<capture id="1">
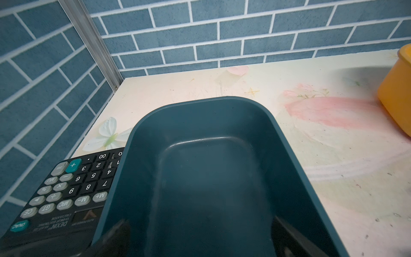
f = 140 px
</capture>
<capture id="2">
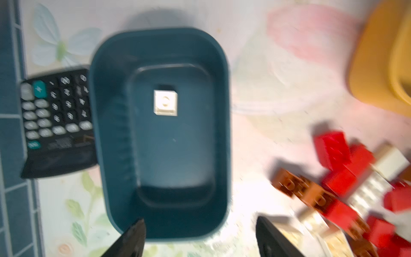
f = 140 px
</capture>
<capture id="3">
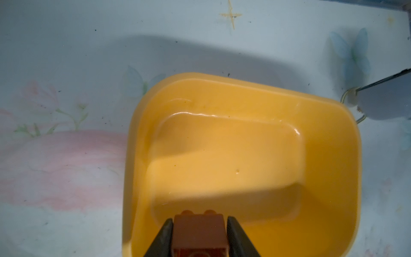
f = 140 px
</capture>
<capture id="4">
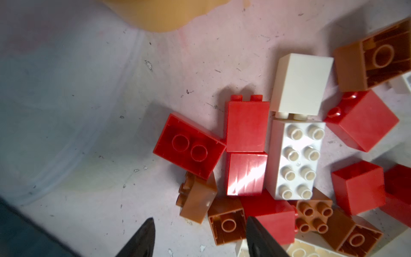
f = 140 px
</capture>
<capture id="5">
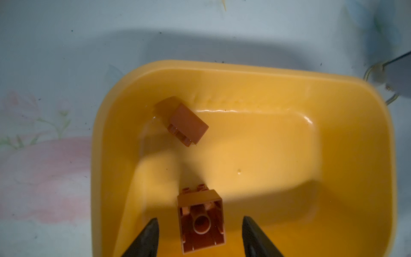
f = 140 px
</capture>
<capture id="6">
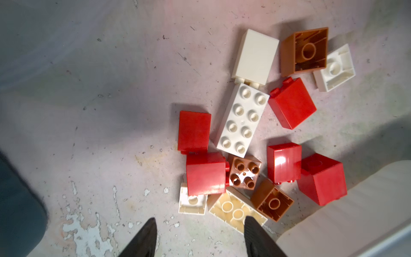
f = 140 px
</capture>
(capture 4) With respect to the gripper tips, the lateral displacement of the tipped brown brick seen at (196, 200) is 0.3 centimetres left.
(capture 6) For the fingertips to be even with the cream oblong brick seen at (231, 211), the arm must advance 4.8 centimetres.
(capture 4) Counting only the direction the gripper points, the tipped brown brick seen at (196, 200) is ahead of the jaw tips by 2.0 centimetres.
